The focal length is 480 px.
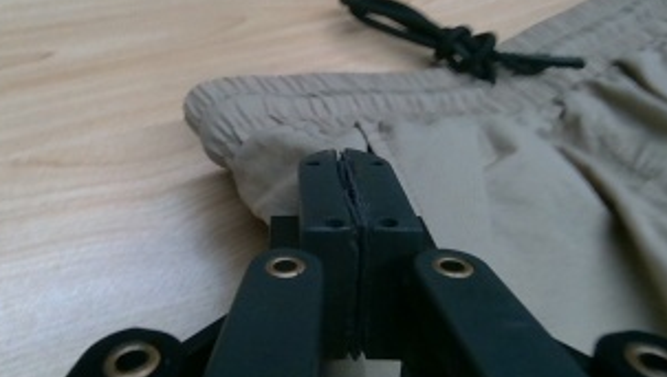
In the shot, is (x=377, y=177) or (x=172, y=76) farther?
(x=172, y=76)

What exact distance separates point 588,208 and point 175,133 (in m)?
0.19

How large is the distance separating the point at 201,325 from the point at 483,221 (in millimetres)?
126

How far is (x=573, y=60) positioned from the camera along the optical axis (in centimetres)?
28.2

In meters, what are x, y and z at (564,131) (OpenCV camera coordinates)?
(0.123, -0.031, 0.266)

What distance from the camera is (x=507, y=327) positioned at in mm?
63

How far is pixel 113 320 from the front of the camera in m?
0.16

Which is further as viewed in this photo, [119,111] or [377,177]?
[119,111]

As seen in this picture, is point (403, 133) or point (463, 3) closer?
point (403, 133)

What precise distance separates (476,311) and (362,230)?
2.5 centimetres

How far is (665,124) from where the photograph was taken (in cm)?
27.1

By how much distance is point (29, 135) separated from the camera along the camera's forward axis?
0.607ft

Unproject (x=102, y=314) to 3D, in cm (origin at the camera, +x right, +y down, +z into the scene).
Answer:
(-7.9, 4.3, 15.8)

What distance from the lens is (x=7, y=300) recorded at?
0.500 feet

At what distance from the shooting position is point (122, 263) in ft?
0.55

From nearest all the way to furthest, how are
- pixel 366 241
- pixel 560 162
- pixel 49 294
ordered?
pixel 366 241 < pixel 49 294 < pixel 560 162

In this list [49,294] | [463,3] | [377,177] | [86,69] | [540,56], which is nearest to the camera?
[377,177]

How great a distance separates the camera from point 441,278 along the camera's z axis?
0.07 meters

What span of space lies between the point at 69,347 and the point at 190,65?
0.14 metres

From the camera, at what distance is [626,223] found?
9.16 inches

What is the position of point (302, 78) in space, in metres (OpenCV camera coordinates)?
(-0.015, -0.052, 0.224)

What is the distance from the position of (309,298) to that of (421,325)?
0.02m

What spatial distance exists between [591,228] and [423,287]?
0.626ft
